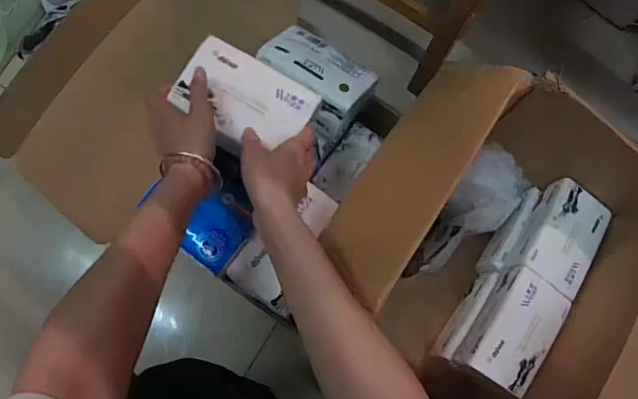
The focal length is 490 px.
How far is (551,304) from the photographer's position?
0.548 m

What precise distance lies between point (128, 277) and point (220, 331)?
14.55 inches

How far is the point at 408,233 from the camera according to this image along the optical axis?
44.0cm

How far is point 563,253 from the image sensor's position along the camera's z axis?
0.567 m

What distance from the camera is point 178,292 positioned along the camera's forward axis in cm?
67.6

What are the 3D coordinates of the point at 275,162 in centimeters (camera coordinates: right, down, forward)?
(-3.7, -3.2, 42.2)

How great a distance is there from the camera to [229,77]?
0.486 meters

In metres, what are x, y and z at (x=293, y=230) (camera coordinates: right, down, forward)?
(-0.020, 0.025, 0.389)

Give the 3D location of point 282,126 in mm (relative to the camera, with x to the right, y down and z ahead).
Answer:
(-36, -73, 489)

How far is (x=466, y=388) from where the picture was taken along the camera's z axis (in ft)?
1.968

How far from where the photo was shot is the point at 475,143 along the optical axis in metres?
0.462

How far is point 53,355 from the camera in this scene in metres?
0.241

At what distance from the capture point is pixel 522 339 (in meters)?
0.533
